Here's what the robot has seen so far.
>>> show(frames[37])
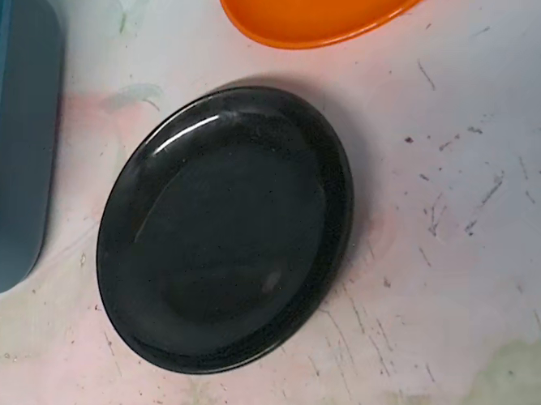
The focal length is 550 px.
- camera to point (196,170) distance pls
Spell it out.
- thirty-four centimetres
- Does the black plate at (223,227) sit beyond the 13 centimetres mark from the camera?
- yes
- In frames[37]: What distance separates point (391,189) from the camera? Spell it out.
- thirty centimetres
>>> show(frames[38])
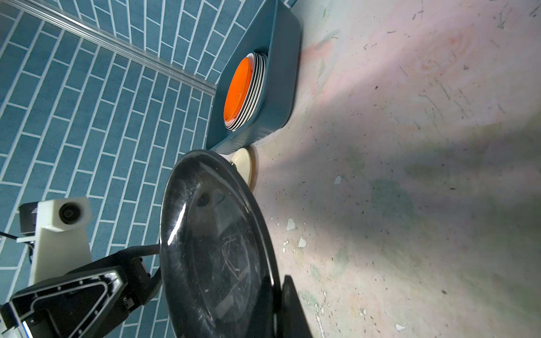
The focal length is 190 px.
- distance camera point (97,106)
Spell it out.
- sixty centimetres
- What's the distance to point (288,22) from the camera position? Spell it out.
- thirty-four centimetres
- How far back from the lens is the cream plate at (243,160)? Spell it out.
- forty-seven centimetres
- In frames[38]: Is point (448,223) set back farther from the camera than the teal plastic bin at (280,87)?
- no
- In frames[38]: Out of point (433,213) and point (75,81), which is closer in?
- point (433,213)
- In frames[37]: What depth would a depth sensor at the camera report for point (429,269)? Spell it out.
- twenty-eight centimetres
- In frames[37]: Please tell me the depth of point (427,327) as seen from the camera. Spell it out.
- twenty-seven centimetres
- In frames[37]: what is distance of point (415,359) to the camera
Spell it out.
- twenty-six centimetres
